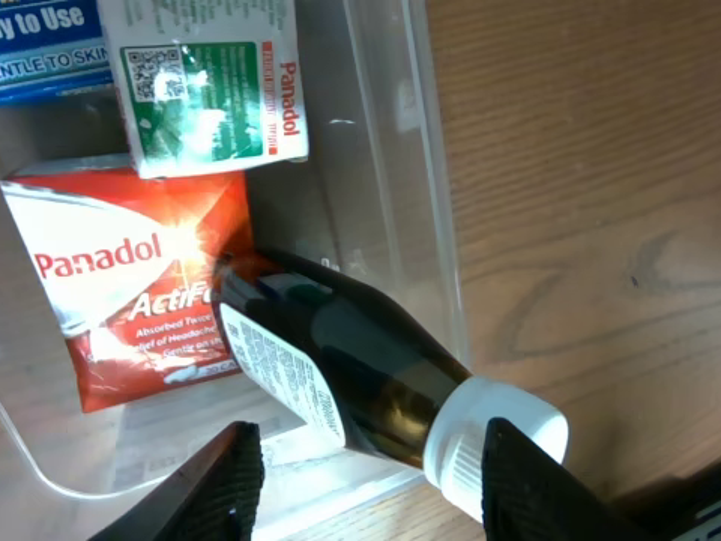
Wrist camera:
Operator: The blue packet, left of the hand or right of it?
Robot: left
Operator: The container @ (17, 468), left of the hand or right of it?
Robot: left
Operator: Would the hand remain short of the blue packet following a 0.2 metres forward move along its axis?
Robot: no
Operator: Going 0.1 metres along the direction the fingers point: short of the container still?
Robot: no
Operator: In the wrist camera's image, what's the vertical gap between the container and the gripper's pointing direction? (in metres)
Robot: down by 0.095 metres
